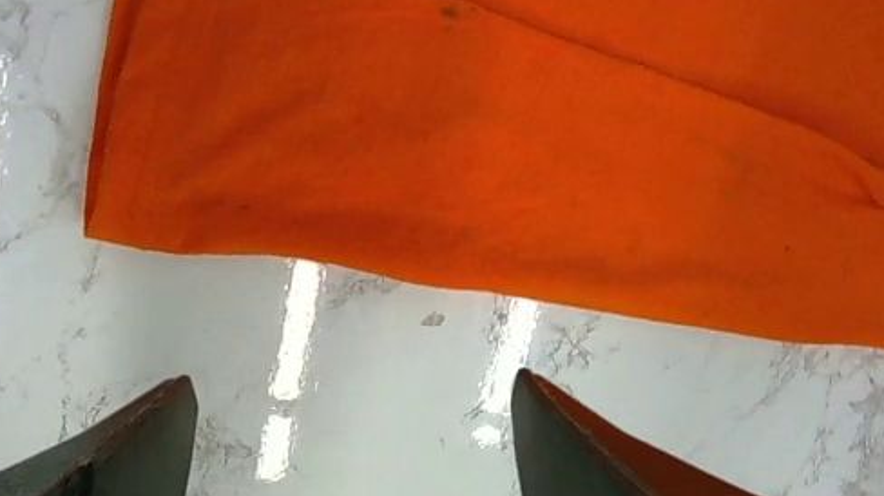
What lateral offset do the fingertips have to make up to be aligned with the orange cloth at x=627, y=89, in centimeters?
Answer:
right 12.0
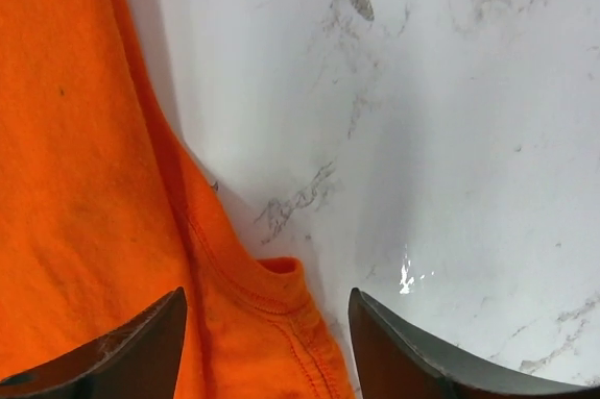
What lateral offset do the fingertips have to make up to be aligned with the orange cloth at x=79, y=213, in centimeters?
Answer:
left 6.6
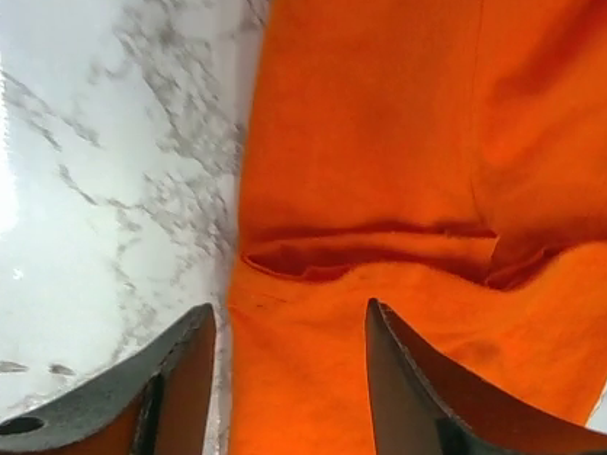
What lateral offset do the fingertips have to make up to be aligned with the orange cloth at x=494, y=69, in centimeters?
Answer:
right 7.1
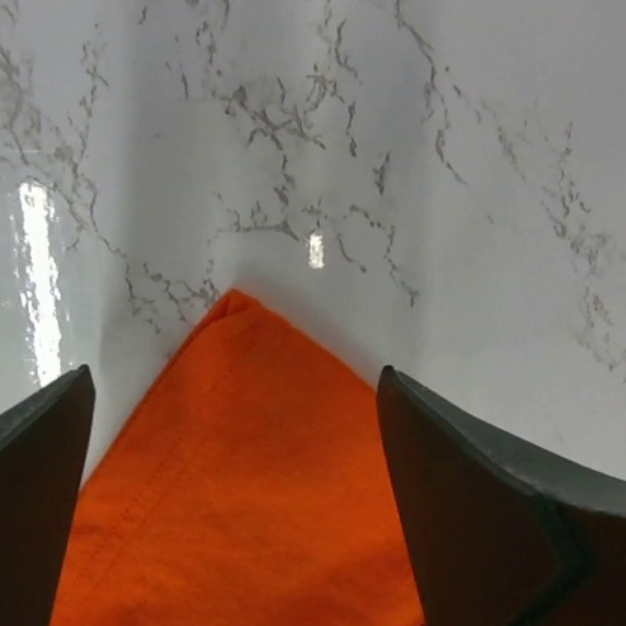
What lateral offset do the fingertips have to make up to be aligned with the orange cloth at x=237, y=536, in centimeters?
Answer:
right 0.1
